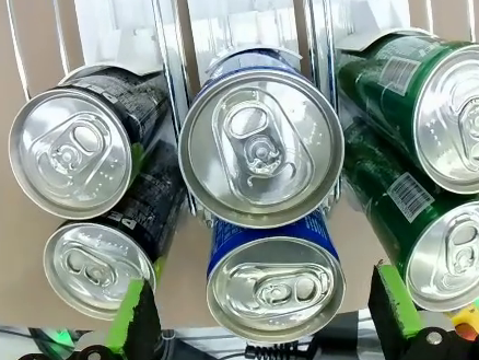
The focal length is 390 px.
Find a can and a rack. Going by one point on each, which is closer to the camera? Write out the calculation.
Can: at (275, 286), depth ≈ 14.2 cm
Rack: at (310, 4), depth ≈ 22.7 cm
Comparison: 14.2 < 22.7
Closer to the camera: can
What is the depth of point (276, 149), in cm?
12.2
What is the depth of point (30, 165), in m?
0.141
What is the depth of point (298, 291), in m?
0.144
